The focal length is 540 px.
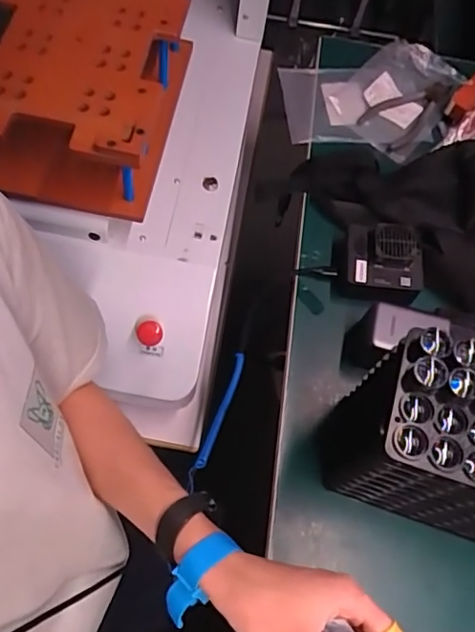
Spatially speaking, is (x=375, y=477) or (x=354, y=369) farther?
(x=354, y=369)

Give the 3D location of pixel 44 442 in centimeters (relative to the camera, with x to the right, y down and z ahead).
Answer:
(-12.2, 8.0, 33.1)

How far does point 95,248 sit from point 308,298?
9.31 inches

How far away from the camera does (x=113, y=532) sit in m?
0.461

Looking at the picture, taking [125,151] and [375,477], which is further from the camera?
[125,151]

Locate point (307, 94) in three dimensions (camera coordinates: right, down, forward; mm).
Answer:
(85, -273, 694)

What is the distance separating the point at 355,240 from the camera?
22.49 inches

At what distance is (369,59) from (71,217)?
1.399ft

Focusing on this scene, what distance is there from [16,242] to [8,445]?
0.392 ft

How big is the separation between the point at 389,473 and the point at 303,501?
125mm

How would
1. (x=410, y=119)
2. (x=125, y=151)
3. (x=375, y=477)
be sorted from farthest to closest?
1. (x=410, y=119)
2. (x=125, y=151)
3. (x=375, y=477)

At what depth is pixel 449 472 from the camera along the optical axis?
35.7 centimetres

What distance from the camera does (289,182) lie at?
0.630m

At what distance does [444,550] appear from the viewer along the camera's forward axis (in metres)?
0.478

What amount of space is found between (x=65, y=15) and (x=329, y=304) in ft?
1.256

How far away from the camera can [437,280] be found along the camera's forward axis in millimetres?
603

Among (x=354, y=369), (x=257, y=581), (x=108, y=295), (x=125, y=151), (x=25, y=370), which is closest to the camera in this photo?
(x=25, y=370)

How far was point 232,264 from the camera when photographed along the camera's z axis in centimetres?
82.4

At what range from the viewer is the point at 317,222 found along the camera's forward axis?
2.019 ft

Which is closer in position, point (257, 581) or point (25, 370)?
point (25, 370)

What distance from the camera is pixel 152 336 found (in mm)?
599

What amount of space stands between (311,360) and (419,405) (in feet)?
0.617

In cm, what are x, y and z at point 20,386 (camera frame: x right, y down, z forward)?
(-12.7, 4.1, 30.7)
